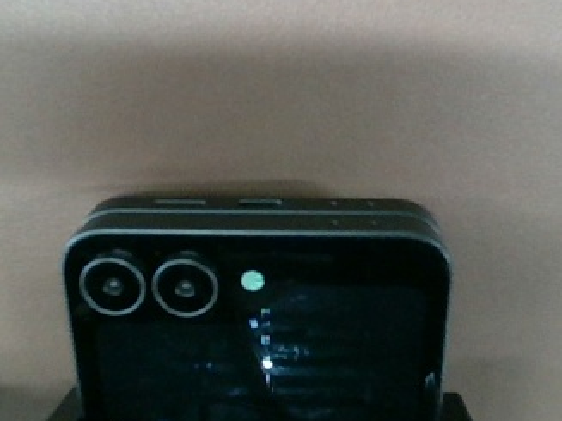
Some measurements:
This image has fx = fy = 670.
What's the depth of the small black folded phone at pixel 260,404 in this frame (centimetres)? 13.7 centimetres
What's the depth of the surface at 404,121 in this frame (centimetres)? 14.1 centimetres
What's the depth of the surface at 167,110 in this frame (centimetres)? 13.5 centimetres
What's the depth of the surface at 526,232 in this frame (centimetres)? 15.4 centimetres
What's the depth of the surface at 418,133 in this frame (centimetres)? 14.2 centimetres
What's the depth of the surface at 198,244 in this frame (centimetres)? 12.5 centimetres
